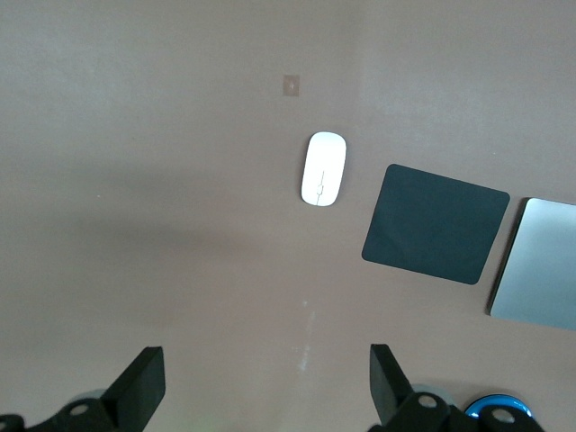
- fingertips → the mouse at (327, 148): 409 mm.
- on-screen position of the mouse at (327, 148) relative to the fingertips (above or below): Above.
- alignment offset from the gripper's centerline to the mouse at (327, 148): Right 65 mm and up 139 mm.
